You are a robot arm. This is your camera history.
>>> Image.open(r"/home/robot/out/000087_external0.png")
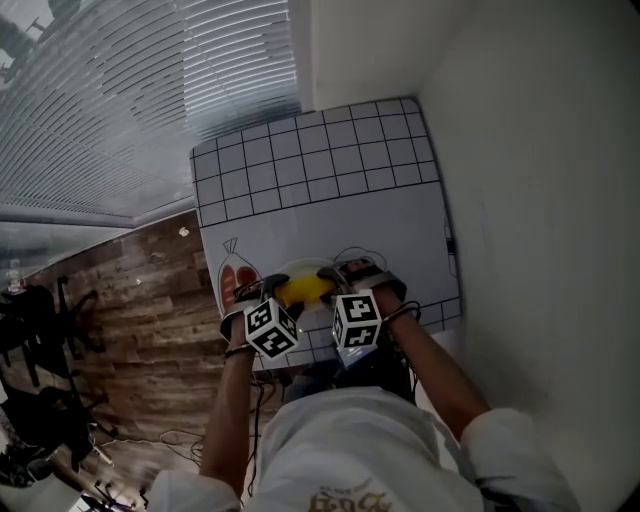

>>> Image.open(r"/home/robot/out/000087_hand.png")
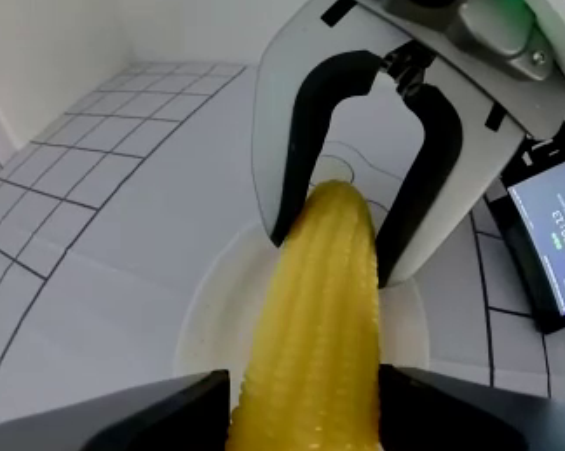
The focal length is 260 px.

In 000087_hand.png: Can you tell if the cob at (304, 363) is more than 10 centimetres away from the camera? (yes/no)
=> No
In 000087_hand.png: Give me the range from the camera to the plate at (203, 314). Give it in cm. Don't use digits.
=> Thirteen centimetres
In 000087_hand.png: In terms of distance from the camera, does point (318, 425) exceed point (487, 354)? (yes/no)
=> No
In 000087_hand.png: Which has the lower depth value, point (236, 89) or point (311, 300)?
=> Point (311, 300)
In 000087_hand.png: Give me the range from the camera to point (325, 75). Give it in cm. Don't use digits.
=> Nine centimetres
